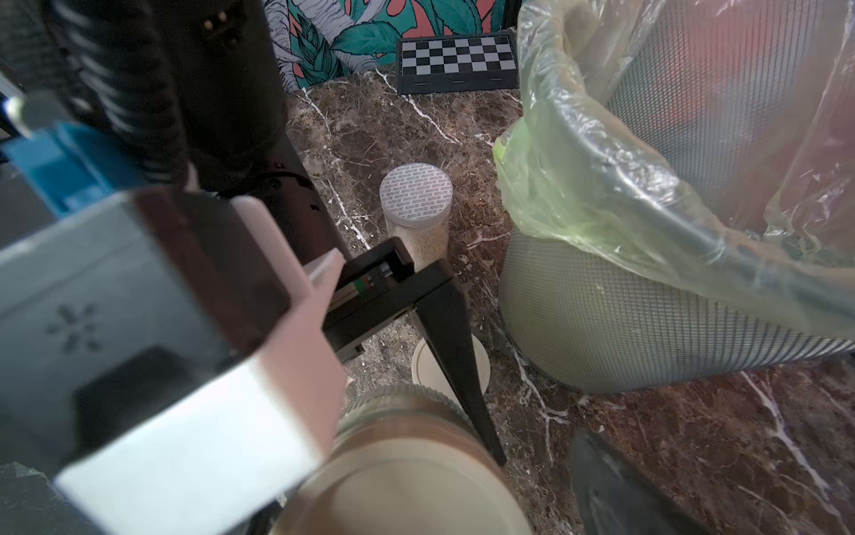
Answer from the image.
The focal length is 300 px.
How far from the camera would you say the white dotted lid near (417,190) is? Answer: 34.0 centimeters.
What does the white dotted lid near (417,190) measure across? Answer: 8.2 centimeters.
